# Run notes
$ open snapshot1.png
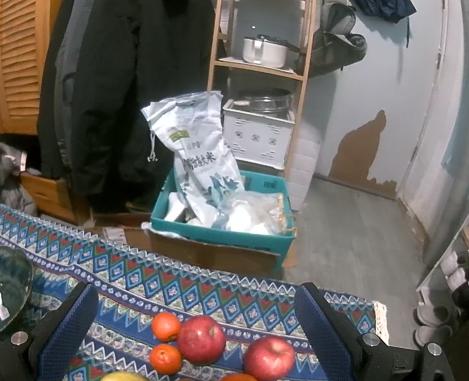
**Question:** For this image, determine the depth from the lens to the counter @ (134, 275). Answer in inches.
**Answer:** 16.1 in, roughly.

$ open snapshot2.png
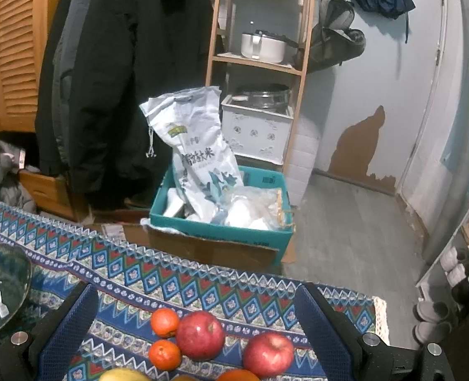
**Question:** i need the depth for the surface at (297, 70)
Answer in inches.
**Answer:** The camera is 28.3 in from the surface at (297, 70).

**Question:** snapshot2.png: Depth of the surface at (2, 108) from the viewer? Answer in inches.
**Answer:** It's 27.0 in away.

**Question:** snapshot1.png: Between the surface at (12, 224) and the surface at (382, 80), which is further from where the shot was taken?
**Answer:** The surface at (382, 80) is more distant.

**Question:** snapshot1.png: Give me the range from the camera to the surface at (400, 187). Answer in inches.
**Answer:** Roughly 62.3 in.

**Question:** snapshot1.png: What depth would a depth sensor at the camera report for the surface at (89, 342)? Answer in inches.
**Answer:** Around 11.3 in.

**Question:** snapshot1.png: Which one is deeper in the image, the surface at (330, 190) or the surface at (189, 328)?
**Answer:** Probably the surface at (330, 190).

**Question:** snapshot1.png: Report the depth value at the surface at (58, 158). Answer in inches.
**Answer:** 26.5 in, roughly.

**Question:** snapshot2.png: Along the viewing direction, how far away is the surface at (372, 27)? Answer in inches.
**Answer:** Estimated at 44.0 in.

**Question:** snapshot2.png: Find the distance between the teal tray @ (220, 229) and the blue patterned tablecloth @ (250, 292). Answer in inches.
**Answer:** Around 7.7 in.

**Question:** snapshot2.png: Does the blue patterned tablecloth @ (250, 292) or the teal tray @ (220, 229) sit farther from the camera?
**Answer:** The teal tray is farther.

